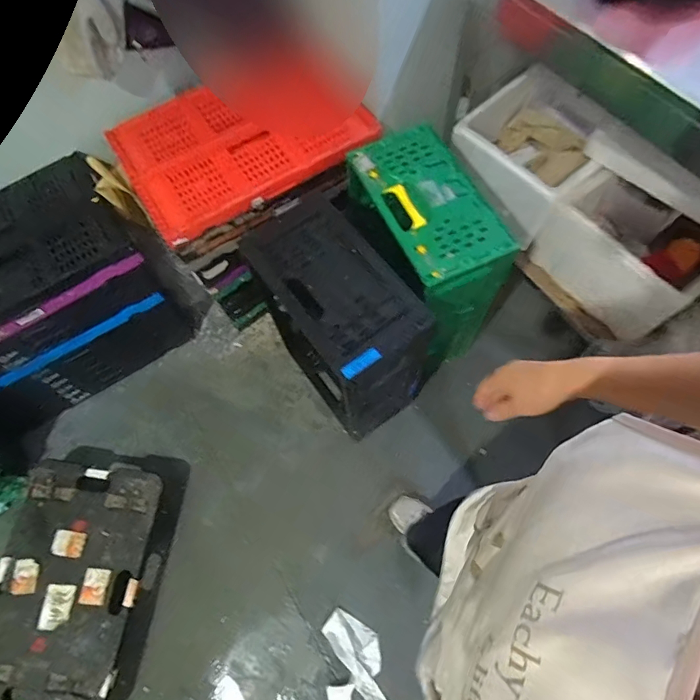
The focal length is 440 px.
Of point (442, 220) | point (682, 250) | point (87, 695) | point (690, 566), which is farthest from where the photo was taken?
point (682, 250)

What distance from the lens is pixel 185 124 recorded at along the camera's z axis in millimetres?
1107

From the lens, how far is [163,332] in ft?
4.57

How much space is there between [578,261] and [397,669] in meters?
1.15

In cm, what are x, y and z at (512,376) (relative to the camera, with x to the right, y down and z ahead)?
(20.5, 3.4, 55.0)

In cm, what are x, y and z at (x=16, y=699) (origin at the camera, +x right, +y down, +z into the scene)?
(-79.5, 83.3, 103.9)

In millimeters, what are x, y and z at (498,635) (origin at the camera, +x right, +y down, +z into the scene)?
(79, 151, 231)

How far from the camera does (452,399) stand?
1.40m

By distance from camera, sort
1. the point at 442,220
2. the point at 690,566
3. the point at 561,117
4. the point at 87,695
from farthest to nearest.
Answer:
the point at 561,117 > the point at 87,695 > the point at 442,220 > the point at 690,566

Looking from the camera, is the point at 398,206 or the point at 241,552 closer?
the point at 398,206

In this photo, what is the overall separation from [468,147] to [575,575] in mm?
1205

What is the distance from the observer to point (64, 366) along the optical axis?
48.72 inches

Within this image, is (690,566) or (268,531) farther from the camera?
(268,531)

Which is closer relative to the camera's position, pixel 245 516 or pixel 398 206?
pixel 398 206

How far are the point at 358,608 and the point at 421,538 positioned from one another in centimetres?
34.1

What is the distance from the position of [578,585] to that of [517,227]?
47.48 inches

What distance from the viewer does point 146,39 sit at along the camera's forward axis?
3.309 feet

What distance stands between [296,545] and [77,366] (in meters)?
0.81

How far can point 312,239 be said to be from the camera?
918mm

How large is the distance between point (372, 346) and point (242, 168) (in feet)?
1.92

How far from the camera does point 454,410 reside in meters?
1.39

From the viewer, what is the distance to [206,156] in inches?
42.45

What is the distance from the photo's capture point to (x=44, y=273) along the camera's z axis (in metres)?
1.09
